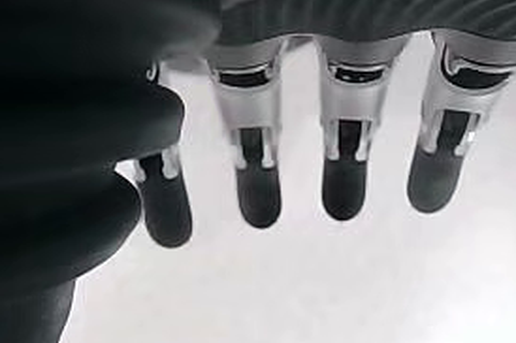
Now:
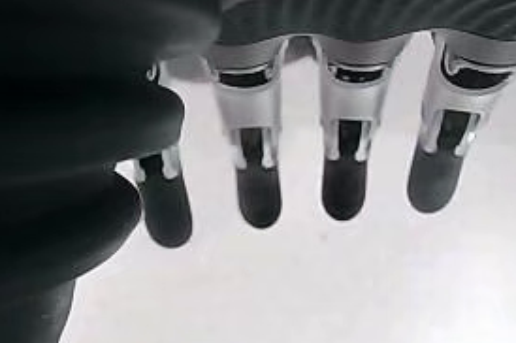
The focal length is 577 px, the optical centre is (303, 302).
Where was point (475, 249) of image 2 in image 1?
[492, 229]
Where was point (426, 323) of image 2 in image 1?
[448, 305]
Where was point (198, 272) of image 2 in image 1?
[217, 269]
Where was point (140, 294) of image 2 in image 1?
[161, 296]
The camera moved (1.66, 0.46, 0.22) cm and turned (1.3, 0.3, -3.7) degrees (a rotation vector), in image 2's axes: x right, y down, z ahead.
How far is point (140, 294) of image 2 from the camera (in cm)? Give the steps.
Same point in image 1: (161, 296)
Lens distortion: small
With the camera's turn undone = (161, 296) rotated by (-1.3, -0.3, 3.7) degrees = (158, 300)
Shift in x = 158 − 140 = 18 px
Pixels from centre = 158 − 303 = -145 px
Depth = (focal length × move right − pixels from centre × move ahead) ÷ shift = (577 × 1.66 − (-145) × 0.22) ÷ 18 = (957.82 − (-31.9)) ÷ 18 = 989.72 ÷ 18 = 55.0 cm
